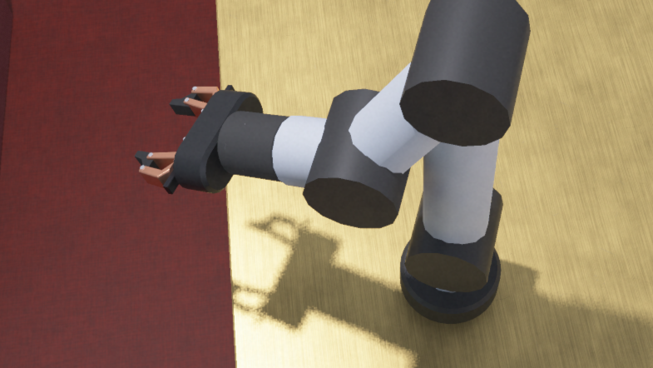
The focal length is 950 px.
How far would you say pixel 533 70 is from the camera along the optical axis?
113.5 cm

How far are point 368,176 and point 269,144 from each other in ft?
0.350

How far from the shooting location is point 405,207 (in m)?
1.052

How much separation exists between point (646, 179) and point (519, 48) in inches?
17.71

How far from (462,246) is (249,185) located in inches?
12.09

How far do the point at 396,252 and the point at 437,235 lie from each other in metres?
0.166

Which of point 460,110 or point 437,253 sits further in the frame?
point 437,253

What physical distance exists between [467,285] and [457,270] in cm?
3.0

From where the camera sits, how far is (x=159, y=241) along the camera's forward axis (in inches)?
73.18

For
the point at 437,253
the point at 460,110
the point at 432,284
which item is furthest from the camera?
the point at 432,284

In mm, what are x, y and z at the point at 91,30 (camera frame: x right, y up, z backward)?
(-531, 346, -2139)

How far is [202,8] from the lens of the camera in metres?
2.151

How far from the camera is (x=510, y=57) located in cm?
65.9

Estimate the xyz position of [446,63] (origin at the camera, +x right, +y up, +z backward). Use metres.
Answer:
(0.081, 0.082, -0.643)

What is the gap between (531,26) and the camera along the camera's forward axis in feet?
3.833

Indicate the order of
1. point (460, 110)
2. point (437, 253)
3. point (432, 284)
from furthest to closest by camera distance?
point (432, 284) → point (437, 253) → point (460, 110)

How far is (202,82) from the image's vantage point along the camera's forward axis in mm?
2048

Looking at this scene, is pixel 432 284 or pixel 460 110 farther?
pixel 432 284

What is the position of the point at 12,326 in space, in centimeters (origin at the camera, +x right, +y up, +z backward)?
(-59.4, -27.0, -178.7)

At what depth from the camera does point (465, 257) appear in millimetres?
861

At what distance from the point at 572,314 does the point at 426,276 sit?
0.179 metres

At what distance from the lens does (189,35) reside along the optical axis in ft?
6.938
